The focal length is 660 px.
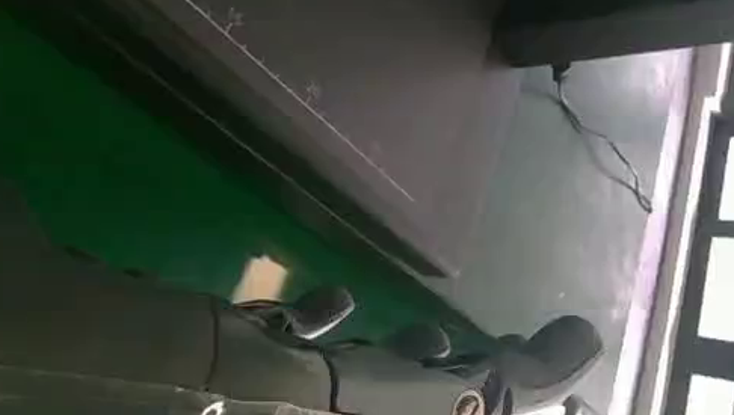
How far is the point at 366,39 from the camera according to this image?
32.9 cm

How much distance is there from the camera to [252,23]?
279 millimetres

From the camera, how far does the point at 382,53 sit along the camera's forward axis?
1.108 feet

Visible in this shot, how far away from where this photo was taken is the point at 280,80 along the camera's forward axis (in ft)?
0.96

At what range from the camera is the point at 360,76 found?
0.33 meters

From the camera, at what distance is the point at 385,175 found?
345 millimetres

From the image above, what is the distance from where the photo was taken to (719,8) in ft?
1.08

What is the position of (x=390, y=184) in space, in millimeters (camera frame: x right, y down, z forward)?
(13, -12, 348)

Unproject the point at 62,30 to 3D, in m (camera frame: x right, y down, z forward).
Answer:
(-0.117, -0.069, 0.260)

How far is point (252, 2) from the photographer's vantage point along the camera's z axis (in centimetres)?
27.8

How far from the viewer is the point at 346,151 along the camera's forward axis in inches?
12.76
